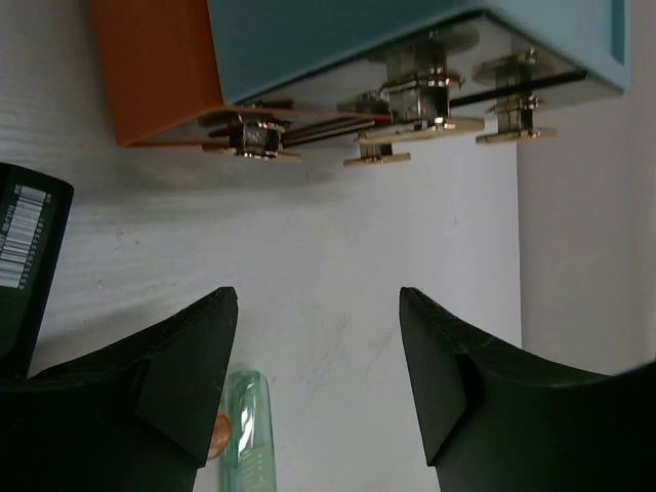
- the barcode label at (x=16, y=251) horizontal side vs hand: left
